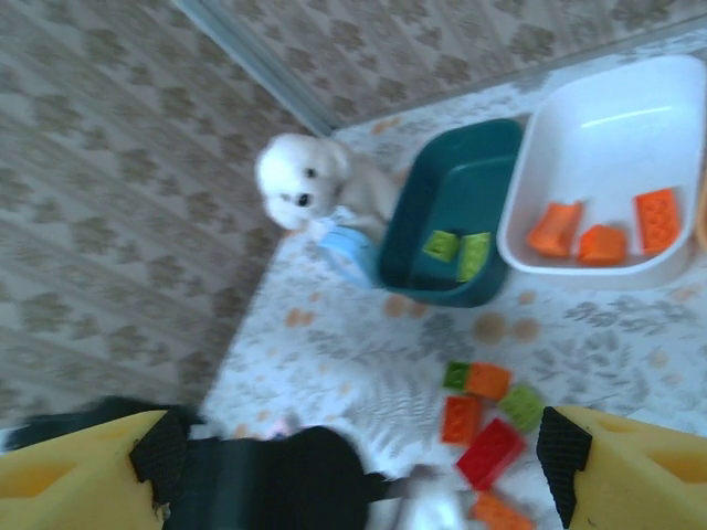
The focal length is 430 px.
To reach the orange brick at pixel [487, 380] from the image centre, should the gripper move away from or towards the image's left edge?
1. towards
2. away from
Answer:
2
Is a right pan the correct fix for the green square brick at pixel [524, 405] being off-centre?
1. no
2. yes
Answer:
2
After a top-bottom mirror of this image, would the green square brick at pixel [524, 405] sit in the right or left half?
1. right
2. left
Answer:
1
